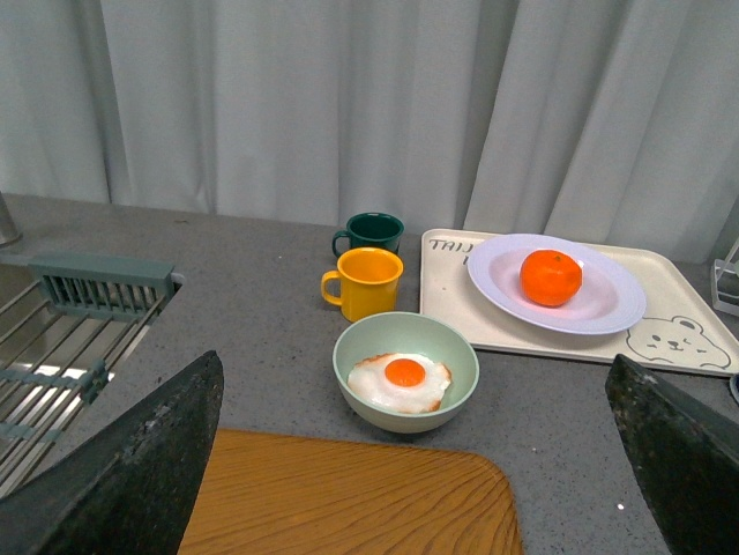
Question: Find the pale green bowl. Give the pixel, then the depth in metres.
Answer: (404, 422), 0.378 metres

